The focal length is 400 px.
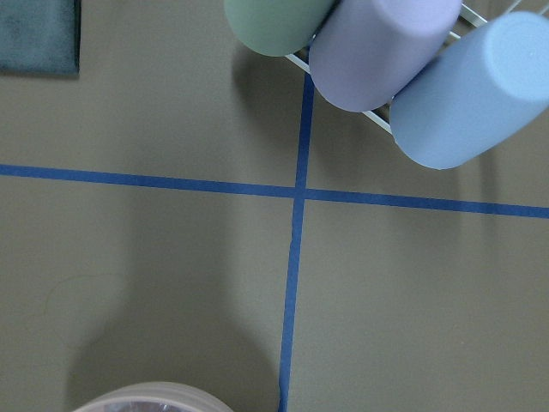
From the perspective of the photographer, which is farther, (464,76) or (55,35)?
(55,35)

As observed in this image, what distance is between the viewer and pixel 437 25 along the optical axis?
0.213 m

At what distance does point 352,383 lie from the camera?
14.57 inches

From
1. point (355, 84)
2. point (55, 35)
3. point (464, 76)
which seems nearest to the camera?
point (464, 76)

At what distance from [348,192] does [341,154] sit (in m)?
0.037

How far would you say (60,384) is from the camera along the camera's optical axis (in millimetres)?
373

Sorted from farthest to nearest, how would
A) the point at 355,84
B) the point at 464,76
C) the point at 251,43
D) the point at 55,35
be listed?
the point at 55,35, the point at 251,43, the point at 355,84, the point at 464,76

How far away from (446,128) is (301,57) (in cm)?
15.5

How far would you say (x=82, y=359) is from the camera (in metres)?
0.372

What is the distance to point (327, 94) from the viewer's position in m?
0.302

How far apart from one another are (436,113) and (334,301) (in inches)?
7.67

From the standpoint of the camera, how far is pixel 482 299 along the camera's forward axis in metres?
0.369

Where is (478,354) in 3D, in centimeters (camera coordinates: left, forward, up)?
(-18.9, 36.9, -13.9)

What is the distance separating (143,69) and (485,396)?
1.449 feet

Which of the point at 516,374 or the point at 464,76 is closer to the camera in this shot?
the point at 464,76

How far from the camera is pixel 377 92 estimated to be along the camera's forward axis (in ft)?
0.907

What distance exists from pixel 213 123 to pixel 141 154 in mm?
74

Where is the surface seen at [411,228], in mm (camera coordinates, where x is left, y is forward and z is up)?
(-126, 369, -22)

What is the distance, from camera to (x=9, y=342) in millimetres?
373

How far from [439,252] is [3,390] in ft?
1.413

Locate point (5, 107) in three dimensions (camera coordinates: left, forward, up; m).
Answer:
(0.254, 0.372, 0.091)

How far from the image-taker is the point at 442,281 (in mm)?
369
